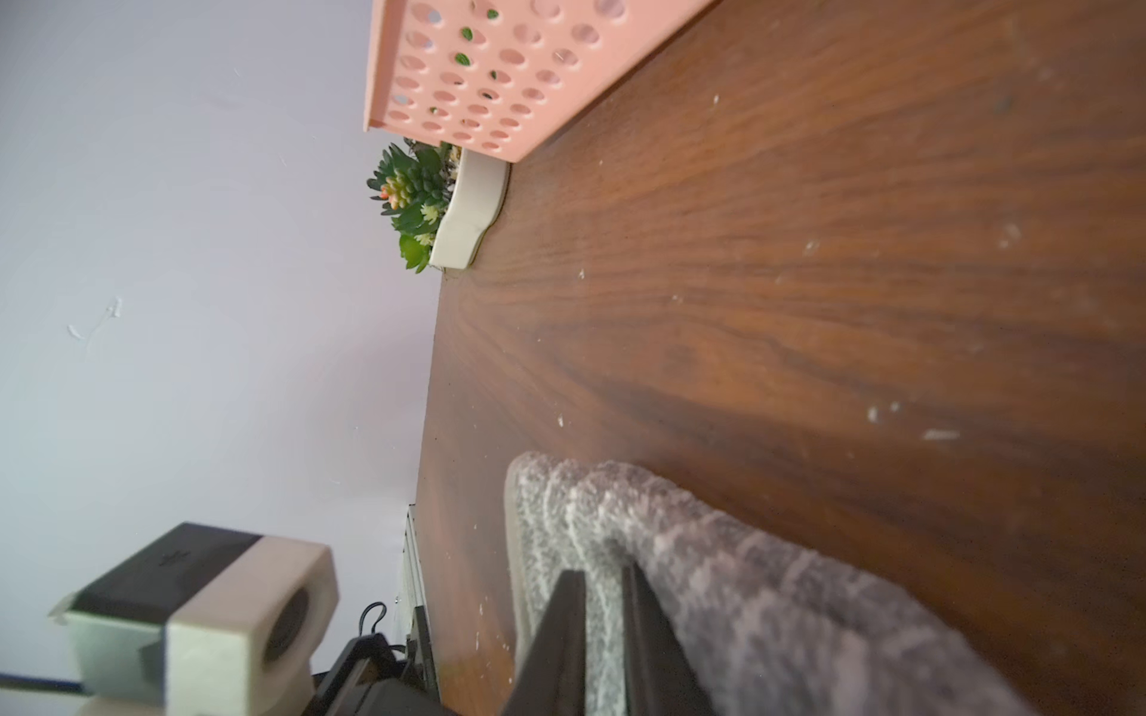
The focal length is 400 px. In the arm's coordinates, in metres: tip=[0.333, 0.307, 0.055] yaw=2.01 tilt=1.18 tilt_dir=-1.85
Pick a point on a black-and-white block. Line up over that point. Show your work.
Black-and-white block: pixel (205, 619)
Spot straight below the gripper: (609, 585)
Gap right in the picture ≈ -0.050 m
Gap up in the picture ≈ -0.008 m
Picture right, in the arm's axes = (cos(yaw), sin(yaw)) = (cos(2.01), sin(2.01)) = (-0.425, 0.905)
Picture up, in the arm's axes = (-sin(yaw), cos(yaw)) = (-0.905, -0.425)
Move = gap right × picture right + gap up × picture up = -0.050 × (-0.425, 0.905) + (-0.008) × (-0.905, -0.425) = (0.028, -0.042) m
New position = tip + move = (0.333, 0.307) + (0.028, -0.042) = (0.361, 0.265) m
Distance to move = √(0.028² + (-0.042)²) = 0.050 m
Lined up to begin with (within 0.02 m)? 0.050 ≥ 0.02, so no
